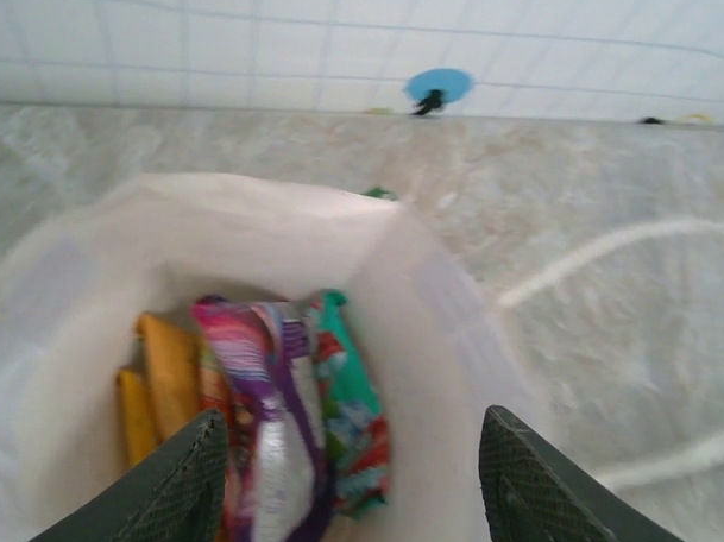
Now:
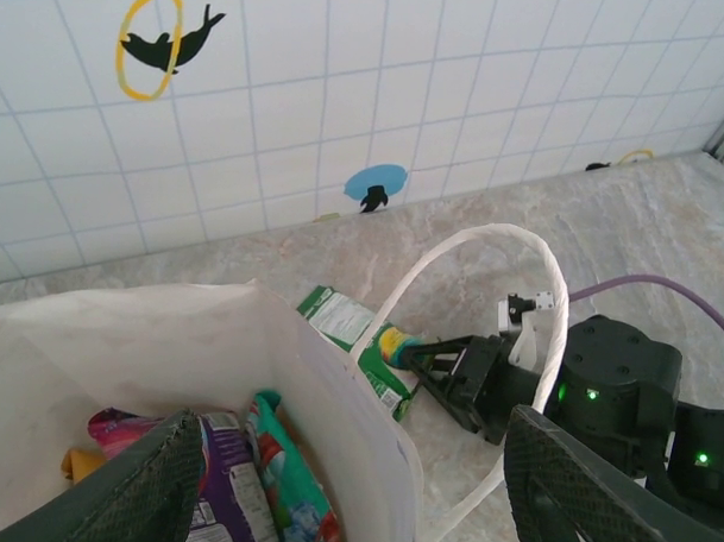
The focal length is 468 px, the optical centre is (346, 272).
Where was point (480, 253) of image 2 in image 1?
[525, 187]
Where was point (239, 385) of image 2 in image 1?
[311, 282]
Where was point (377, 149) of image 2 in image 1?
[454, 50]
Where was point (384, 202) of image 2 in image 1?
[436, 108]
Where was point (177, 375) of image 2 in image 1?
[267, 265]
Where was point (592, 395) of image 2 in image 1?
moved
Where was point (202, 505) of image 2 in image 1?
[279, 392]
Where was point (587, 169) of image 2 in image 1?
[644, 122]
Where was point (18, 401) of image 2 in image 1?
[123, 265]
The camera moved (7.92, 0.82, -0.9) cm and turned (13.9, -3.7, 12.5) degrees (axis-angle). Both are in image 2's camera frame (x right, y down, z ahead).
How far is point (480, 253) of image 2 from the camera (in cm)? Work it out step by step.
Match in image 1: (525, 187)
Lens distortion: small
With the camera's turn undone = (525, 187) rotated by (-13.9, 3.7, -12.5) degrees = (545, 260)
Disparity in x = 545 - 480 = 65 px
Pixels from centre = 545 - 346 = 199 px
Depth = (focal length · move right - pixels from centre · move ahead) / disparity = (468 · 7.92 - 199 · (-0.9)) / 65 = (3706.56 - (-179.1)) / 65 = 3885.66 / 65 = 59.8 cm
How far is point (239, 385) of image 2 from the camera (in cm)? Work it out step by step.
Match in image 1: (311, 282)
Lens distortion: small
With the camera's turn undone = (311, 282) rotated by (-13.9, 3.7, -12.5) degrees = (356, 402)
Disparity in x = 356 - 239 = 117 px
Pixels from centre = 356 - 346 = 10 px
Depth = (focal length · move right - pixels from centre · move ahead) / disparity = (468 · 7.92 - 10 · (-0.9)) / 117 = (3706.56 - (-9)) / 117 = 3715.56 / 117 = 31.8 cm
